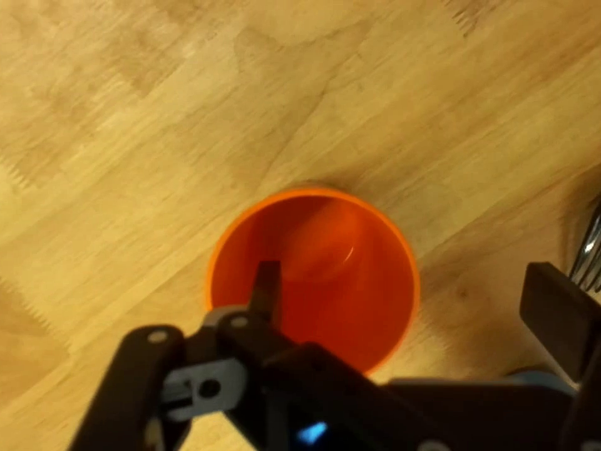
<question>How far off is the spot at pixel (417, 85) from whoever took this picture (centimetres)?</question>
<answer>roughly 22.7 cm</answer>
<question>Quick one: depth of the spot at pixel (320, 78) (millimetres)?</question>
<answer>roughly 226 mm</answer>
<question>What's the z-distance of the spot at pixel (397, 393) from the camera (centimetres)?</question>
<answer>roughly 9.2 cm</answer>
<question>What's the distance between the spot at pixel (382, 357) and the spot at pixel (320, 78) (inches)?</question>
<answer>roughly 5.3 in</answer>
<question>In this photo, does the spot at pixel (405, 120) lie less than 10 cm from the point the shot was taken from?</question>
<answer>no</answer>
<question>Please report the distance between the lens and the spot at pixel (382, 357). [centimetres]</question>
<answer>roughly 17.2 cm</answer>
